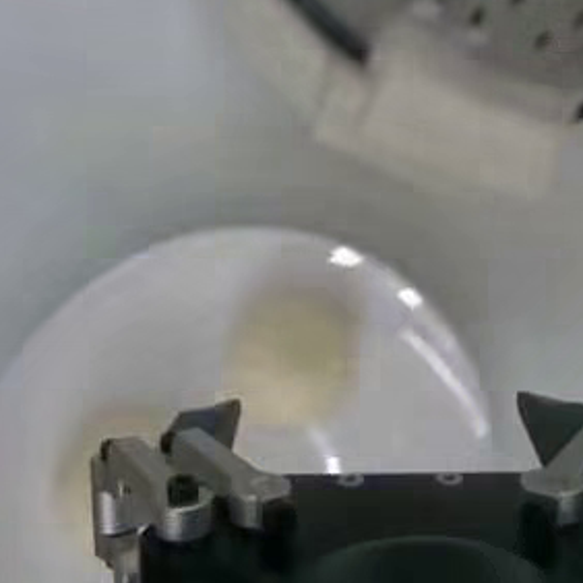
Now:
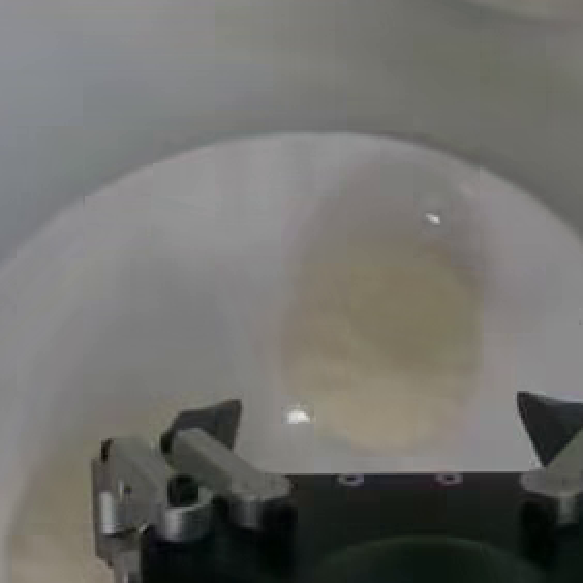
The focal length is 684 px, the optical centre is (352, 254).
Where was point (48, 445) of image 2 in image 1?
[73, 423]
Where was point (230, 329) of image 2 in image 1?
[191, 351]
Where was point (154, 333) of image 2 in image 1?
[142, 353]
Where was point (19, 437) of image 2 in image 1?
[55, 417]
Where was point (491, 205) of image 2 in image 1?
[361, 274]
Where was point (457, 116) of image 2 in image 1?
[345, 213]
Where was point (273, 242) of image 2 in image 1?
[221, 296]
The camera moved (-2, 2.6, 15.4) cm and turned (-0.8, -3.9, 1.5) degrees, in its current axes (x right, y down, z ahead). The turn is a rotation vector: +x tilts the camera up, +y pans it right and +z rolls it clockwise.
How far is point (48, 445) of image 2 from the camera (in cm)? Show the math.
In image 1: (73, 423)
Lens distortion: small
Without the rotation = (73, 423) rotated by (0.8, 3.9, -1.5) degrees = (131, 415)
Shift in x = 131 - 48 = 83 px
Pixels from centre = 131 - 352 = -221 px
Depth = (focal length * move right - pixels from centre * move ahead) / shift = (684 * (-2) - (-221) * 15.4) / 83 = (-1368 - (-3403.4)) / 83 = 2035.4 / 83 = 24.5 cm
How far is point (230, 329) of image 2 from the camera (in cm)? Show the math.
In image 1: (191, 351)
Lens distortion: small
Without the rotation = (191, 351) rotated by (0.8, 3.9, -1.5) degrees = (242, 344)
Shift in y = 344 - 329 = 15 px
Pixels from centre = 344 - 254 = 90 px
Depth = (focal length * move down - pixels from centre * move ahead) / shift = (684 * 2.6 - 90 * 15.4) / 15 = (1778.4 - 1386) / 15 = 392.4 / 15 = 26.2 cm
